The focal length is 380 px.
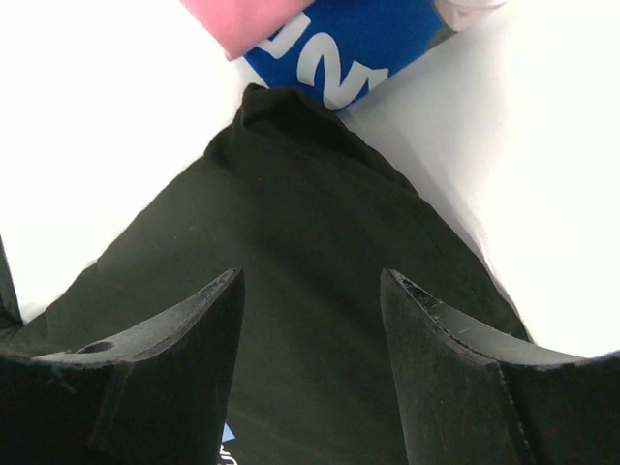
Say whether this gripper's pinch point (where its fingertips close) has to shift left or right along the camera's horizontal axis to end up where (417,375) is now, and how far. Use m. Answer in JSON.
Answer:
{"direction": "right", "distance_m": 0.028}

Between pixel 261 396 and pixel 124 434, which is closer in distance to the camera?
pixel 124 434

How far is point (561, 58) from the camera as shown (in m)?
0.132

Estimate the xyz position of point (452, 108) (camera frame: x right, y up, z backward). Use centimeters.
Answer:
(5.7, 5.0, -15.3)

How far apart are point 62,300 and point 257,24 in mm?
316

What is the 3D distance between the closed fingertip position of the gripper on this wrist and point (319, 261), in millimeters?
58

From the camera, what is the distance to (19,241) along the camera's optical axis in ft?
1.151

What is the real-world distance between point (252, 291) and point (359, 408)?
9.4 cm

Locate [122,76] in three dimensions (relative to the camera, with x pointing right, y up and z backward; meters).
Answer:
(-0.121, 0.100, -0.242)

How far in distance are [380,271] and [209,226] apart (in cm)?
10.9

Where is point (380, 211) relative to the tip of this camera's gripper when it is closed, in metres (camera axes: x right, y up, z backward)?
(0.033, 0.027, -0.031)

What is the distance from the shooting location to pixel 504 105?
5.66 inches

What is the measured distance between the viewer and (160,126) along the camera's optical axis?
238 mm

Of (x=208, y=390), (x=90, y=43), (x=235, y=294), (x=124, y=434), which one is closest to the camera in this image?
(x=124, y=434)

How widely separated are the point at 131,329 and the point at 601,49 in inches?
6.61

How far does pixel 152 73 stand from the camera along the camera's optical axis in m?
0.230

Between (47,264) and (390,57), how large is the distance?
0.347 metres

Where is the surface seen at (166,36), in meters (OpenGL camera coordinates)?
(-0.085, 0.114, -0.219)

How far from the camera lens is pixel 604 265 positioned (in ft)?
0.473

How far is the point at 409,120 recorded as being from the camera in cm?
16.1

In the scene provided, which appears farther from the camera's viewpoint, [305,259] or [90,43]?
[90,43]

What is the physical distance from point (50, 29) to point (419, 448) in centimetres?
32.8

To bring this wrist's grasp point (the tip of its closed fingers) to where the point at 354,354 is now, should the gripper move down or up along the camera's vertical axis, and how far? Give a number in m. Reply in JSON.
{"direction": "down", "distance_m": 0.052}

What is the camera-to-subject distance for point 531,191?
14.9 cm

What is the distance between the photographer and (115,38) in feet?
0.776

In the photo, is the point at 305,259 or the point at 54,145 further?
the point at 54,145

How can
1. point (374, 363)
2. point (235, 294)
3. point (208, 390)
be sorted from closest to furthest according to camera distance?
point (208, 390), point (235, 294), point (374, 363)
